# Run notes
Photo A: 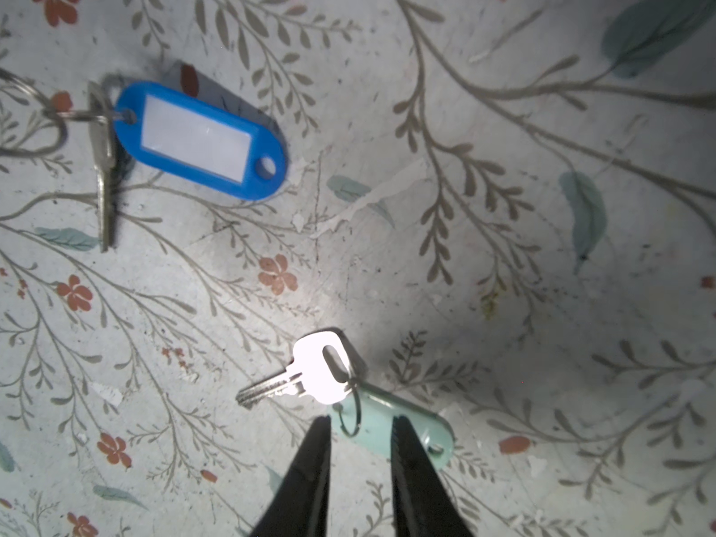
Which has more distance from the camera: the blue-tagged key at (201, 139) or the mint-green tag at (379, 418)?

mint-green tag

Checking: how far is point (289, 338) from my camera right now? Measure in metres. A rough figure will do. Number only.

0.11

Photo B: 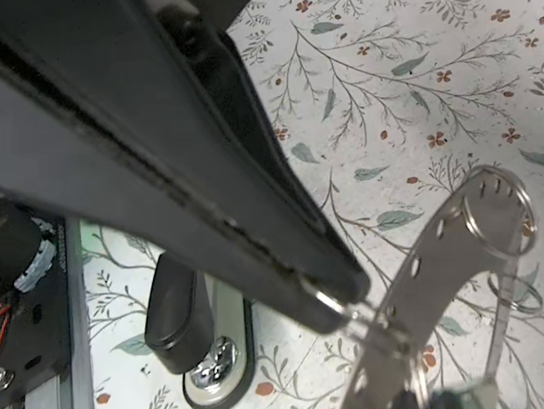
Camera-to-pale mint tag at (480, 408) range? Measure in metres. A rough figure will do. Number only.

0.09

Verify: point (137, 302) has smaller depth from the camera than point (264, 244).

no

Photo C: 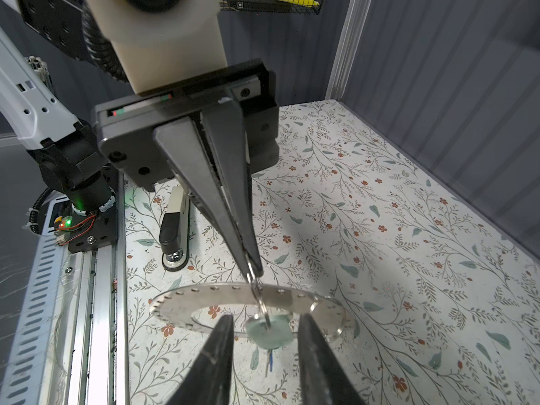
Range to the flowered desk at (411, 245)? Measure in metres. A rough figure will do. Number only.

0.45

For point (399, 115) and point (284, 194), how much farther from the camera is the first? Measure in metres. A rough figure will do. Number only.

0.17

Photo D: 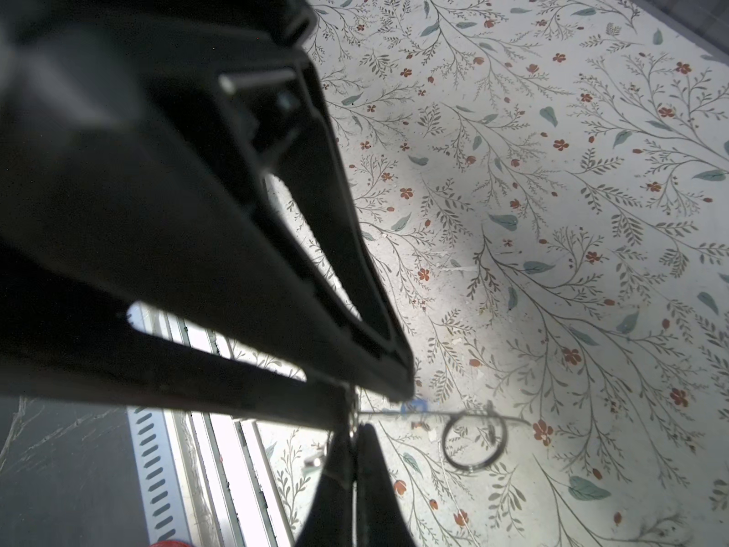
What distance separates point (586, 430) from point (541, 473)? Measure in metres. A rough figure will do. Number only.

0.06

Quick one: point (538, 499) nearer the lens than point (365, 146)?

yes

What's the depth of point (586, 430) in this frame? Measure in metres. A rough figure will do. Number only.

0.29

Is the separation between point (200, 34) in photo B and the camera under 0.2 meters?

yes

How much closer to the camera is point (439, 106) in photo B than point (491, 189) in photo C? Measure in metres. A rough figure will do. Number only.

0.12

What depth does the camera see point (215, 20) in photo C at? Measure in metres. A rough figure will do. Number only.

0.11

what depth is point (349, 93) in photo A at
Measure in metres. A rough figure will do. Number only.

0.09

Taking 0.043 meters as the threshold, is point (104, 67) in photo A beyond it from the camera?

yes

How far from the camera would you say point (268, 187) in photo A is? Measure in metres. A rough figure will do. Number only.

0.10

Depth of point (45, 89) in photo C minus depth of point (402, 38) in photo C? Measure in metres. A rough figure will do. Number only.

-0.30

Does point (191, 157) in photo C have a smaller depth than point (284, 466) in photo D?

yes

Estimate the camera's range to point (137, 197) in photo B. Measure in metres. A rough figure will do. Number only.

0.10

